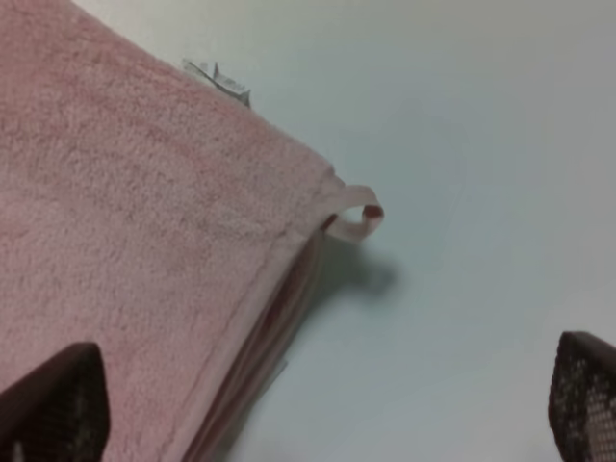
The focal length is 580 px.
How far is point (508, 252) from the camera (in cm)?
24.8
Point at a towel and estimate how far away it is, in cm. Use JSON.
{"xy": [166, 220], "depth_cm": 21.7}
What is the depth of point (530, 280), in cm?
24.6
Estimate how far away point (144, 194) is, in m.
0.22
